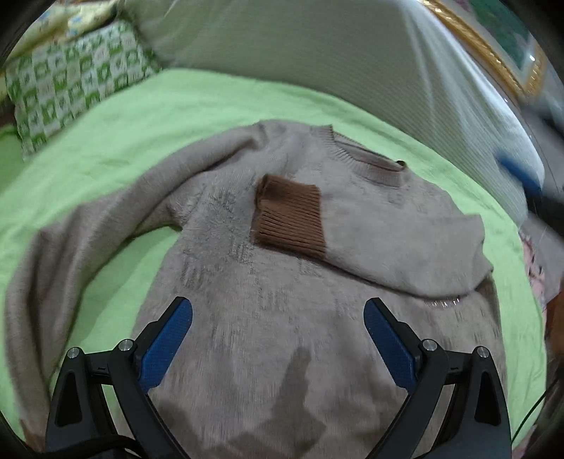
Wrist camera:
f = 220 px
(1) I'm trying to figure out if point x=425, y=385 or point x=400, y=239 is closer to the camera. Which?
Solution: point x=425, y=385
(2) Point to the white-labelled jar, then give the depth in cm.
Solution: white-labelled jar not found
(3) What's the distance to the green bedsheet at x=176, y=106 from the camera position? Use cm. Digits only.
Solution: 27.3
